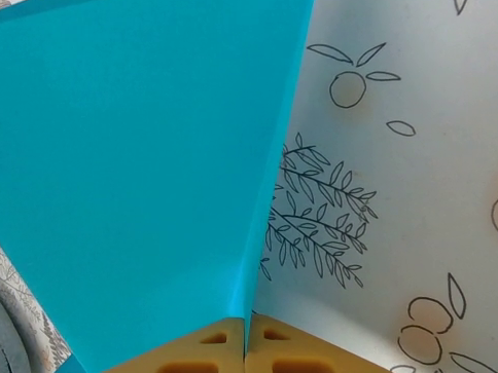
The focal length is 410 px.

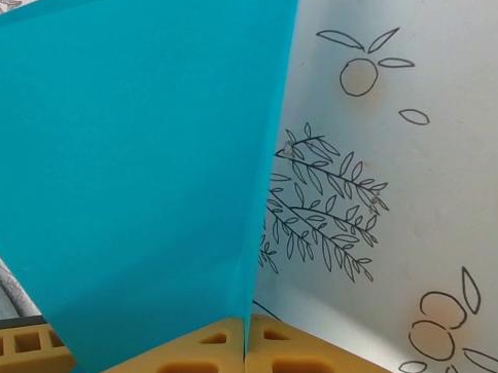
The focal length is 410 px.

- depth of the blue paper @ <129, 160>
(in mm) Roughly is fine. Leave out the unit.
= 95
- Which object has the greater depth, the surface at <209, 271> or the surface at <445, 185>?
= surface at <209, 271>
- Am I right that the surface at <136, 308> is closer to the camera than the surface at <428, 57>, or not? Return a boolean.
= false
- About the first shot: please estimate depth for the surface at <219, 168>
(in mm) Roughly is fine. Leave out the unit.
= 94
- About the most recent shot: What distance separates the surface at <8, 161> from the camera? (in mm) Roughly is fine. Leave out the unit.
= 92
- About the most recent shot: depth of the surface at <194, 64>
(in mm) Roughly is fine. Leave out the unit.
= 89
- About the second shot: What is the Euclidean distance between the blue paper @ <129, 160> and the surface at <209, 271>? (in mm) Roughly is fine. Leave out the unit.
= 35
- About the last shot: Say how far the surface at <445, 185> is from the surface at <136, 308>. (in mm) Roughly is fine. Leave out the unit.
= 83
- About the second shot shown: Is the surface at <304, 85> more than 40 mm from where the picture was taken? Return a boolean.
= true
